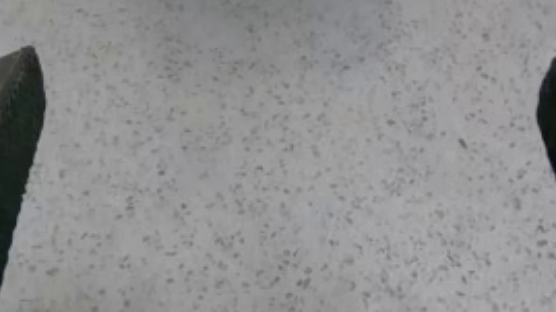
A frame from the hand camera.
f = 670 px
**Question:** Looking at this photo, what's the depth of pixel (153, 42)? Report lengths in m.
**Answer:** about 0.395 metres

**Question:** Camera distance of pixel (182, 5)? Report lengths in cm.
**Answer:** about 42.0 centimetres

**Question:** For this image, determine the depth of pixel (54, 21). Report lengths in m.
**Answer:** about 0.405 metres

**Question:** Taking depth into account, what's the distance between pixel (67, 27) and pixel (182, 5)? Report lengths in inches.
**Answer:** about 2.9 inches

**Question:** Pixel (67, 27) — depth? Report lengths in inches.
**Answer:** about 15.8 inches

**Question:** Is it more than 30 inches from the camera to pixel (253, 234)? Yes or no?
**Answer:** no

